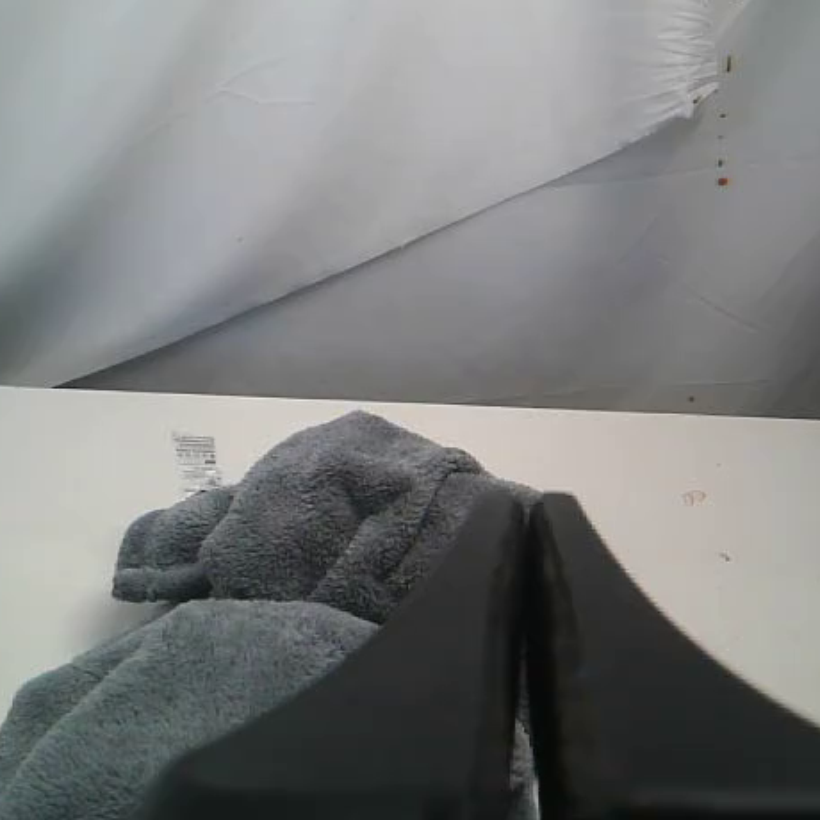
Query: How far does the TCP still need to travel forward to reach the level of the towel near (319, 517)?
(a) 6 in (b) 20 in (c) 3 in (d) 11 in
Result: d
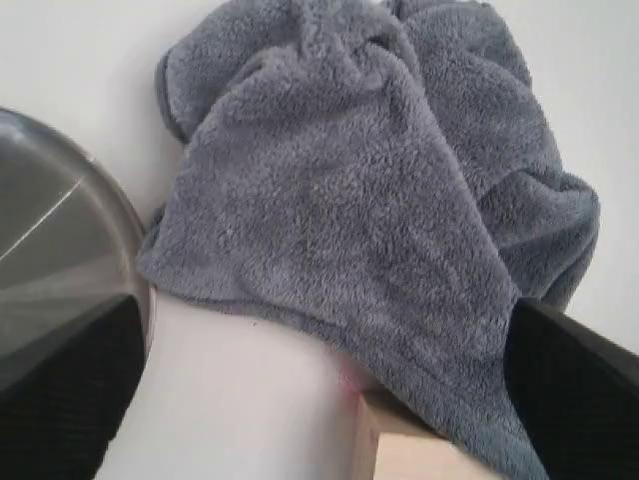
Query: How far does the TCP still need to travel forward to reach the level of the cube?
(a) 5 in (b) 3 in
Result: b
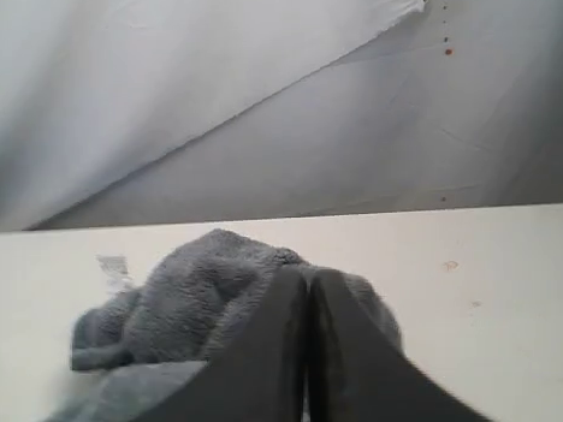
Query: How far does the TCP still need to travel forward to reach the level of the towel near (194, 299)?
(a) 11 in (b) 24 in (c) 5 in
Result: a
